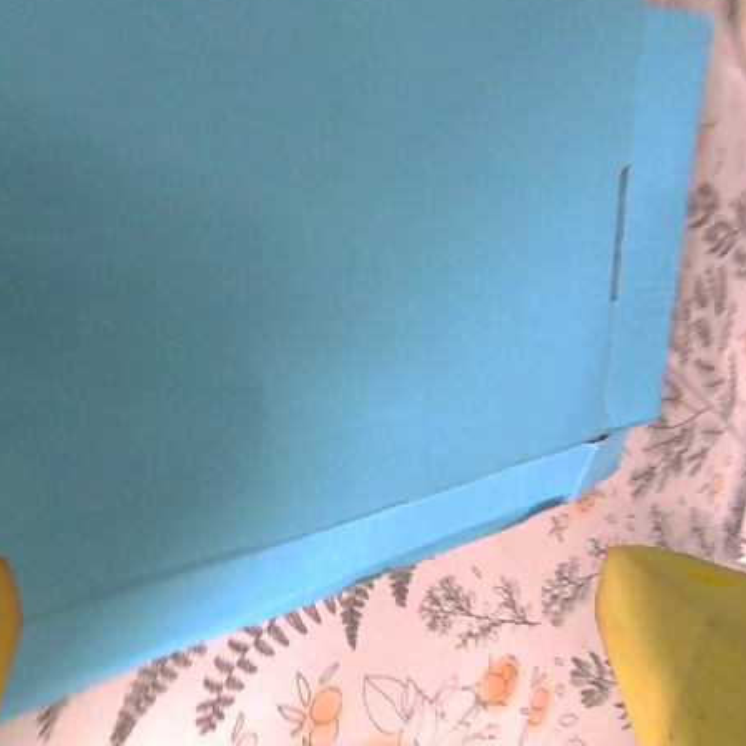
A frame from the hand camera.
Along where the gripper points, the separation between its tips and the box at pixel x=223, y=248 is 6.9 centimetres.
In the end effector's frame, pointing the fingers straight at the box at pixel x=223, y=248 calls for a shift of 1.8 centimetres left and 2.9 centimetres up.
